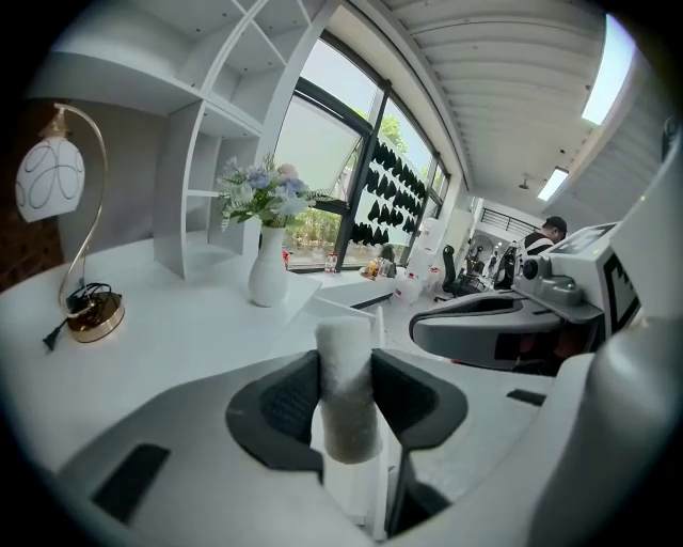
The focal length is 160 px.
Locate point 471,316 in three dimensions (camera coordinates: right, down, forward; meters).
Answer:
(0.090, 0.031, 0.094)

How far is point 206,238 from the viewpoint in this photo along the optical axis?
63.2 cm

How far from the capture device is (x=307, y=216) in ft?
4.950

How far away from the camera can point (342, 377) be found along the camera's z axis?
98mm

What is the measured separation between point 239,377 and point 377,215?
7.016ft

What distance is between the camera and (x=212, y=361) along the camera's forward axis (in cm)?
21.7

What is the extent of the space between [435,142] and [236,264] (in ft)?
10.774

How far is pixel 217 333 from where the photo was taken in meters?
0.272

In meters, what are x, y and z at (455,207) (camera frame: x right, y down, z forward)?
(2.549, -1.476, 3.092)

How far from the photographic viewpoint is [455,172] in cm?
280.4

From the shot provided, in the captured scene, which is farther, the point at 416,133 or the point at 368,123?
the point at 416,133

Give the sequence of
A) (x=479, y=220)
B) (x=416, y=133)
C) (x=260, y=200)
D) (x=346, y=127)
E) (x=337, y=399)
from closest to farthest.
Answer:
(x=337, y=399) < (x=260, y=200) < (x=346, y=127) < (x=416, y=133) < (x=479, y=220)

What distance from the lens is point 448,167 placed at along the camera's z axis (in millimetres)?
2710

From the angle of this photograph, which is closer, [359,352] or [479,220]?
[359,352]

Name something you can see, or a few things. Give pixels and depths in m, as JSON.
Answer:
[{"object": "small white cylinder", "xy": [347, 374], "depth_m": 0.099}]

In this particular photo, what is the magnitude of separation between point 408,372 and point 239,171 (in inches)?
14.37

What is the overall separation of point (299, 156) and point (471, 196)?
181.17 inches

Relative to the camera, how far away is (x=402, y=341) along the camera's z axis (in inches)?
65.67
